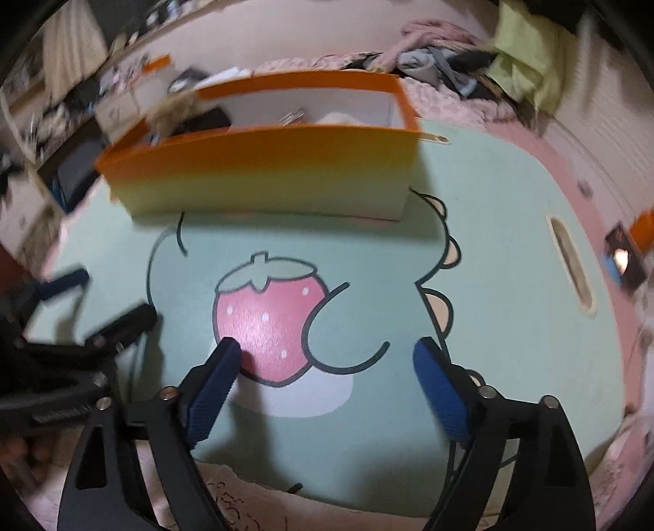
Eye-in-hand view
Between the spot at pixel (204,401) and the spot at pixel (264,189), the one that comes first in depth is the spot at pixel (204,401).
The camera is separated from the spot at pixel (413,395) by 3.9 inches.
The Euclidean distance from the spot at pixel (413,395) to the spot at pixel (492,381) measures 1.8 inches.
The distance from the camera to the spot at pixel (377,141) is 4.1 inches.
Looking at the spot at pixel (398,224) and the spot at pixel (397,169), the camera sits closer to the spot at pixel (397,169).
